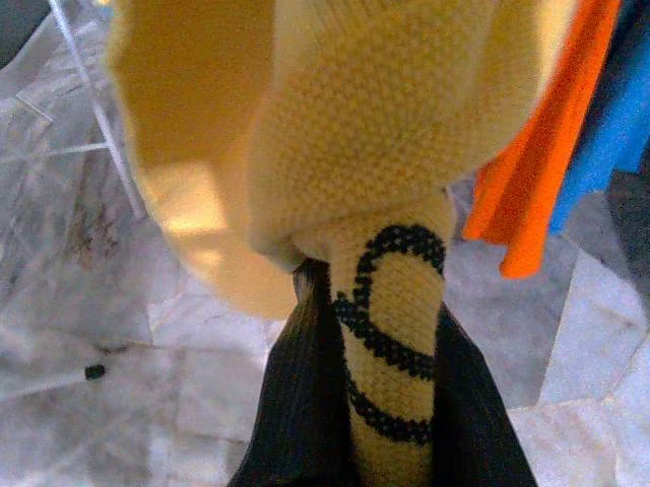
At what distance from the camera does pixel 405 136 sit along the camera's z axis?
0.053m

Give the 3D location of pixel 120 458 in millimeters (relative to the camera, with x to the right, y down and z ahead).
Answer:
(-383, 409, 767)

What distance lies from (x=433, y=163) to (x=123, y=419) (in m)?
0.921

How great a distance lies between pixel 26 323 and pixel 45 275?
0.387 feet

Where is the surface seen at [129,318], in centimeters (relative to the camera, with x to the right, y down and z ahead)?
(-42.8, 17.1, 89.6)

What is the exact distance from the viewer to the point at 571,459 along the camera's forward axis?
2.159 ft

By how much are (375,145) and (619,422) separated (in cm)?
84.8

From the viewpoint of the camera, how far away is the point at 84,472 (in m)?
0.766

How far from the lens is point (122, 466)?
76.0cm

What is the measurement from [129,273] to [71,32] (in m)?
0.513

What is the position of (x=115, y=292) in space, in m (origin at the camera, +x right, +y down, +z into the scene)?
(-0.477, 0.121, 0.932)

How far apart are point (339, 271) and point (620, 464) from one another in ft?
2.735

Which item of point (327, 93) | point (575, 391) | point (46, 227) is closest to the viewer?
point (327, 93)

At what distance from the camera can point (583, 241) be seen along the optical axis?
32.84 inches

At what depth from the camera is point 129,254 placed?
3.209ft

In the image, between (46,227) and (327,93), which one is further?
(46,227)

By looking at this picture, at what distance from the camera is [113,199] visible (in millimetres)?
1075

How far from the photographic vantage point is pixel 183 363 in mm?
830

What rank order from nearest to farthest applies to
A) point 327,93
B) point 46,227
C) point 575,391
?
1. point 327,93
2. point 575,391
3. point 46,227

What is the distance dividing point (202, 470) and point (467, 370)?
814mm

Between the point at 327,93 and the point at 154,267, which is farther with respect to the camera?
the point at 154,267

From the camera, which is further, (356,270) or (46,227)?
(46,227)

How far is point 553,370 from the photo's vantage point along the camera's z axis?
72.1cm
